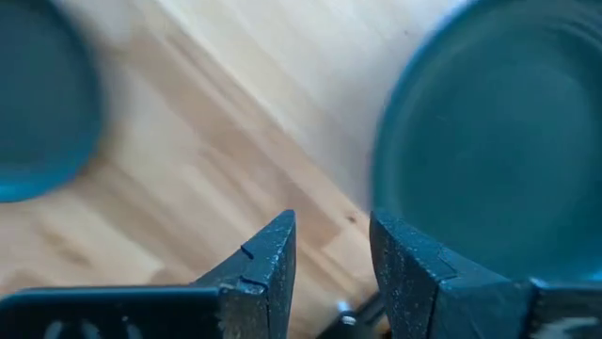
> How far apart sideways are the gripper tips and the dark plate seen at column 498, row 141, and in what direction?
10.8cm right
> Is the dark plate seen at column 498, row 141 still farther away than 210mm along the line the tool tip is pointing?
no
